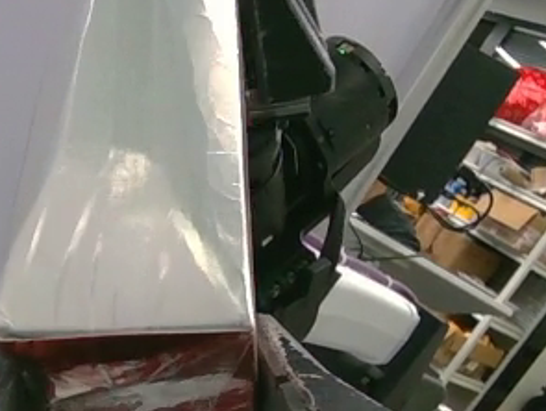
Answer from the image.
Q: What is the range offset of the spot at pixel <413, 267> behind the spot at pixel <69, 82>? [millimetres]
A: By about 1023 mm.
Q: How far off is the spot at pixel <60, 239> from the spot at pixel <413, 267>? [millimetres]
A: 1077 mm
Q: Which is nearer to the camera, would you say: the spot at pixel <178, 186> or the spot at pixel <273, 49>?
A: The spot at pixel <178, 186> is closer to the camera.
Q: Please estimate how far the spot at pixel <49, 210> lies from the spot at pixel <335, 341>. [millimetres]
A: It's about 413 mm.
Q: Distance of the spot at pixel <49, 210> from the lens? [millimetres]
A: Close to 109 mm.
